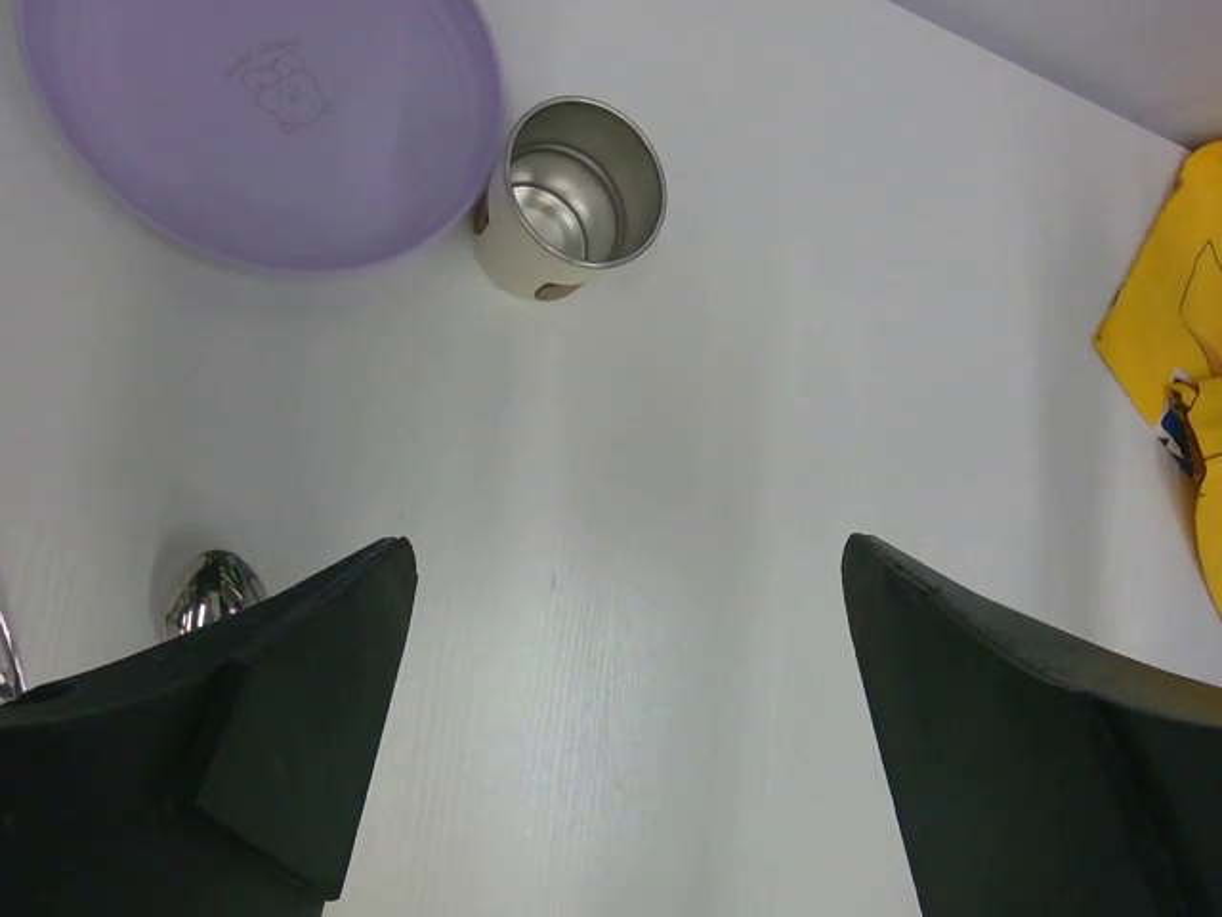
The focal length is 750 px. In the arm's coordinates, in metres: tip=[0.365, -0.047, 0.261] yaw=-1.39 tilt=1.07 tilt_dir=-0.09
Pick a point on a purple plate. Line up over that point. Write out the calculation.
Purple plate: pixel (258, 115)
Spot straight below the gripper: (417, 561)
Error right in the picture: about -0.084 m
Error up in the picture: about 0.208 m
Picture right, in the arm's axes = (cos(yaw), sin(yaw)) = (cos(-1.39), sin(-1.39)) = (0.180, -0.984)
Picture up, in the arm's axes = (-sin(yaw), cos(yaw)) = (0.984, 0.180)
Move = error right * picture right + error up * picture up = -0.084 * (0.180, -0.984) + 0.208 * (0.984, 0.180) = (0.190, 0.120) m
Goal = tip + move = (0.365, -0.047) + (0.190, 0.120) = (0.555, 0.073) m
Length of the move = sqrt(0.190^2 + 0.120^2) = 0.225 m
Already lined up (within 0.02 m)? 0.225 >= 0.02, so no
